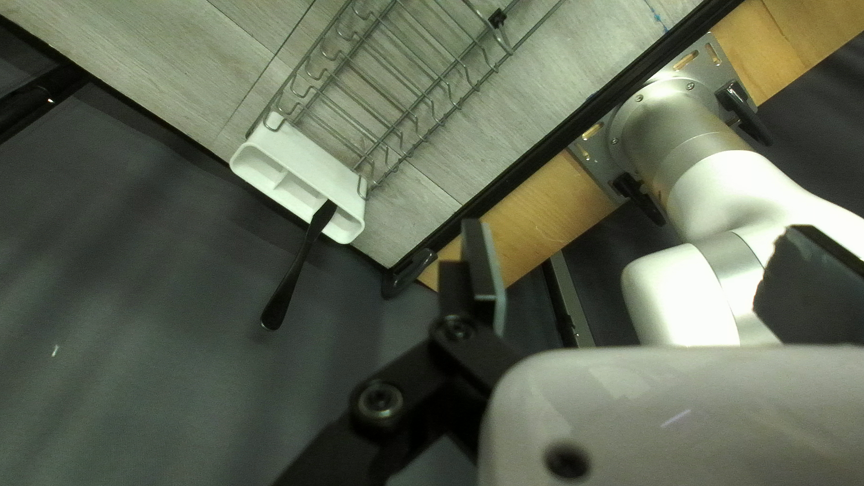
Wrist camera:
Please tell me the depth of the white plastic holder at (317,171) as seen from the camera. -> Roughly 21.6in.
